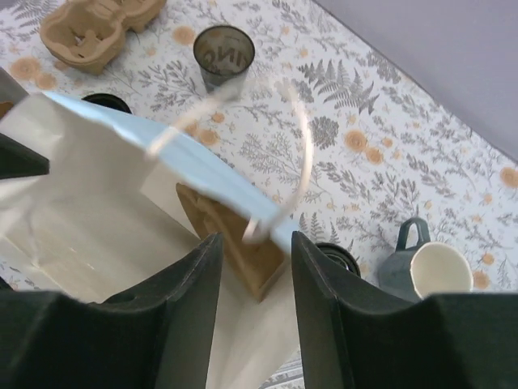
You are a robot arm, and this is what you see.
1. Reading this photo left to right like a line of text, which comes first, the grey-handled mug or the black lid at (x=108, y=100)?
the black lid
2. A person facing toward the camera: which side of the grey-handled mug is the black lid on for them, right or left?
right
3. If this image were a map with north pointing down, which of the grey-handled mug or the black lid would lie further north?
the grey-handled mug
